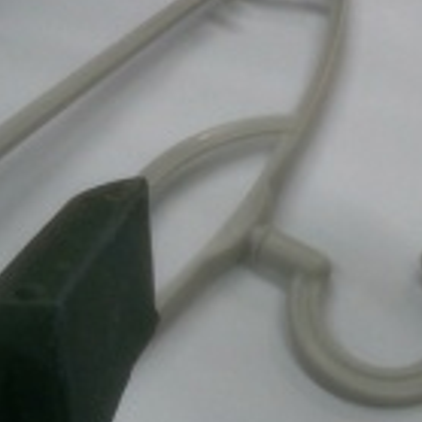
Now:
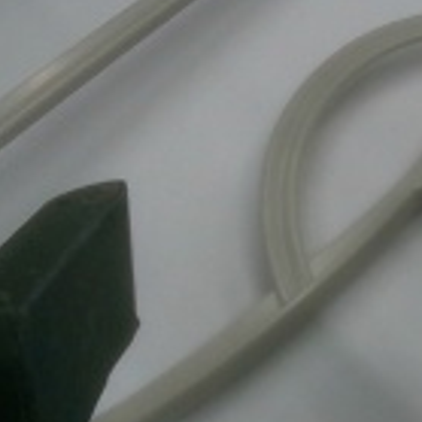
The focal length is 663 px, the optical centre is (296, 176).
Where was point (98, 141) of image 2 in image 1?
out of view
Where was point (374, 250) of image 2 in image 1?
[181, 307]
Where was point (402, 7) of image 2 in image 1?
[215, 118]
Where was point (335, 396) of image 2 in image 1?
[145, 418]
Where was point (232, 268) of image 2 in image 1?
hidden
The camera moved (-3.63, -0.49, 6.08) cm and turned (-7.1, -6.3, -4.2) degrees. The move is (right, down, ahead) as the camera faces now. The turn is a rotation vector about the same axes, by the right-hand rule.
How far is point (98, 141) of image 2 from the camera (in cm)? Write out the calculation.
In image 1: out of view, so can't triangulate
Depth by eye ≈ 19.3 cm
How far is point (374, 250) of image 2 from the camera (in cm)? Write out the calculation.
In image 1: (181, 307)
Lens distortion: small
Corrected for the turn = (181, 307) rotated by (7.1, 6.3, 4.2) degrees = (250, 216)
Shift in x = 250 - 374 = -124 px
Pixels from centre = 250 - 296 = -46 px
Depth = (focal length * move right - pixels from centre * move ahead) / shift = (663 * (-3.63) - (-46) * 6.08) / (-124) = (-2406.69 - (-279.68)) / (-124) = -2127.01 / (-124) = 17.2 cm
